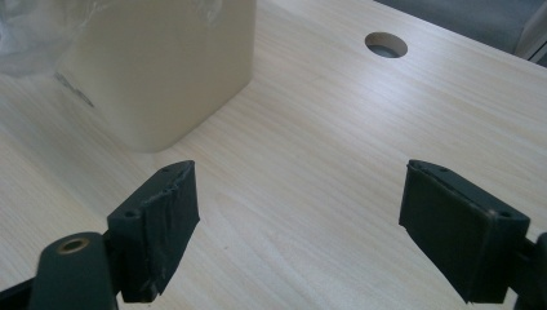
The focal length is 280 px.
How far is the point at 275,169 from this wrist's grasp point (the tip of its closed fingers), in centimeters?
11.1

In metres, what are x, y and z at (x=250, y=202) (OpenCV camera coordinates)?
(-0.016, 0.035, 0.208)

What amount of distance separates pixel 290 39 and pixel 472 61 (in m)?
0.21

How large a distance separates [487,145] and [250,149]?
8.32 inches

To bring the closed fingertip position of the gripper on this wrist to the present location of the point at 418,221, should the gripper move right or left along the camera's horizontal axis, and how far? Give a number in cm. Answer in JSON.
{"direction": "right", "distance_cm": 3.6}

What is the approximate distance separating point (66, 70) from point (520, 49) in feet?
6.12

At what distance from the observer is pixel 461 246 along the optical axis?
0.07 metres

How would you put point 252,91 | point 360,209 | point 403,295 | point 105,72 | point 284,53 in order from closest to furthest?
point 105,72 < point 403,295 < point 360,209 < point 252,91 < point 284,53

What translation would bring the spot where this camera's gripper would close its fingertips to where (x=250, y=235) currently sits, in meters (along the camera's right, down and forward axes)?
(-0.024, 0.049, 0.081)

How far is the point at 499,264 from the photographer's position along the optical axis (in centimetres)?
6.5

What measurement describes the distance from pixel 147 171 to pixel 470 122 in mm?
292

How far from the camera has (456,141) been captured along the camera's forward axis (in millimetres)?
250

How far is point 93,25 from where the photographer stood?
129 millimetres

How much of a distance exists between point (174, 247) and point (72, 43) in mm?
117

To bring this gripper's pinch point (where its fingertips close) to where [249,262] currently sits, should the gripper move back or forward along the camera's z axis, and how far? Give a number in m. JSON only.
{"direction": "forward", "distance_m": 0.072}

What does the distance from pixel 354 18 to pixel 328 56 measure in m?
0.09

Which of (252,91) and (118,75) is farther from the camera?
(252,91)

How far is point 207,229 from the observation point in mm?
195

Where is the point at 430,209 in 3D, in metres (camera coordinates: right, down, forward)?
(0.045, 0.016, 0.081)

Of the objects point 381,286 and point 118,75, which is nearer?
point 118,75

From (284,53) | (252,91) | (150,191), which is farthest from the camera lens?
(284,53)

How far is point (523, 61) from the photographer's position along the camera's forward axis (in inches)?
12.76

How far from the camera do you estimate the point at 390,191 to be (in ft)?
0.72

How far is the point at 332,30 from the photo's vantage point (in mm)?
334

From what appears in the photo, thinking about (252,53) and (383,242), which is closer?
(383,242)

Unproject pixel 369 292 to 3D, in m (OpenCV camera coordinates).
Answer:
(0.062, 0.088, 0.179)

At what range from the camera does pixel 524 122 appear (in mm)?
269
